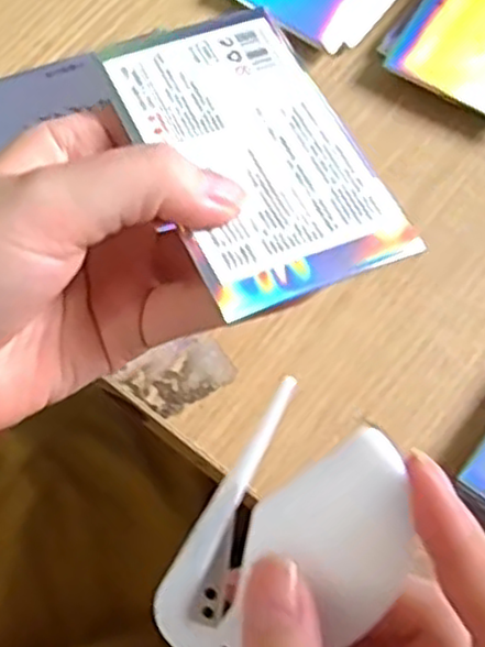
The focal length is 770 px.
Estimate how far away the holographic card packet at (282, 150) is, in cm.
21.2
